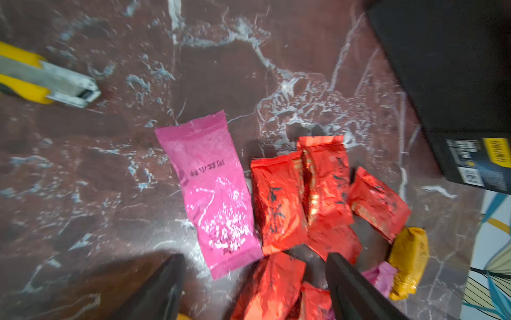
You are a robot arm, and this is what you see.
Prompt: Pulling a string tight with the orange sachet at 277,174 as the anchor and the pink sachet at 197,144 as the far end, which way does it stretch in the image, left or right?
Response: left

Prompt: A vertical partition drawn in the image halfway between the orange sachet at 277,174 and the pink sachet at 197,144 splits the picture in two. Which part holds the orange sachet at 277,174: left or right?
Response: right

